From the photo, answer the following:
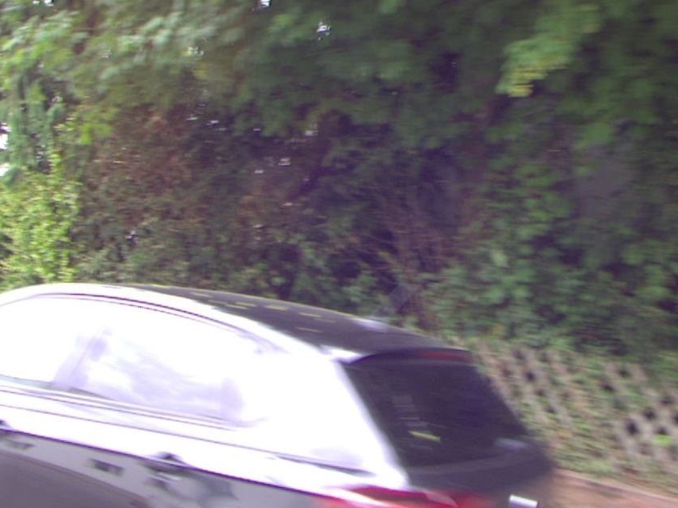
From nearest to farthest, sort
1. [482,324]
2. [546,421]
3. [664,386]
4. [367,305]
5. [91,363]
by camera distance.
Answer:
1. [91,363]
2. [664,386]
3. [546,421]
4. [482,324]
5. [367,305]

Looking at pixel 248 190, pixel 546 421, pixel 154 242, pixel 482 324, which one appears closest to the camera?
pixel 546 421

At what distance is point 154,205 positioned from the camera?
7.86 metres

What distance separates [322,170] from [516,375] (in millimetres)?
2994

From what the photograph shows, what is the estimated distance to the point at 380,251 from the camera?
25.3 ft

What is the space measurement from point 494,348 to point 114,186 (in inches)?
168

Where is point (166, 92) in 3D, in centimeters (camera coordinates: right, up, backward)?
(-146, 131, -686)

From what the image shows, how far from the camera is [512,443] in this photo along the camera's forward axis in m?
5.79

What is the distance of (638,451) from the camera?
527cm

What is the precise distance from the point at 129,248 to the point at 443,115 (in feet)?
12.7

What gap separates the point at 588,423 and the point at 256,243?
340cm

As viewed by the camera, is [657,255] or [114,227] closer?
[657,255]

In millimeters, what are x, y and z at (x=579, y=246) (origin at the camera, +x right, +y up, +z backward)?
(1796, 56, -5864)

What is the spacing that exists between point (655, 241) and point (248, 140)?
3.58 metres

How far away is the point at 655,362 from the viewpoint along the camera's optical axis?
5.25 metres

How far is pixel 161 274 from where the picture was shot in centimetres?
779

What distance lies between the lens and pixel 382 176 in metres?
6.87

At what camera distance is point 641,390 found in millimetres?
5272

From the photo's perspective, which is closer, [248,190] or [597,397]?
[597,397]

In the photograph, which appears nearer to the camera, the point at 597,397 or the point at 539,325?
the point at 597,397

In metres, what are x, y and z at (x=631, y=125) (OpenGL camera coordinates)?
(2.17, 0.92, -5.87)

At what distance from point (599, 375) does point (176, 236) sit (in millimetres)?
4155

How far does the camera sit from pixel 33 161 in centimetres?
861
